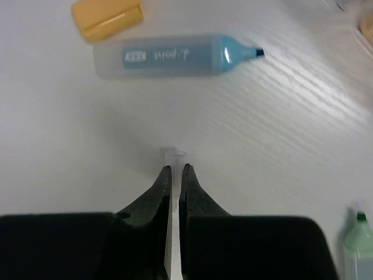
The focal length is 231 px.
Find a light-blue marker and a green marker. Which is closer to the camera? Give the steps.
Light-blue marker: at (175, 55), depth ≈ 13.4 cm
Green marker: at (358, 245), depth ≈ 15.9 cm
Depths: 13.4 < 15.9
Closer to the camera: light-blue marker
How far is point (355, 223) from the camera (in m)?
0.160
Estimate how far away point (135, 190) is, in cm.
16.8
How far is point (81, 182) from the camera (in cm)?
16.9
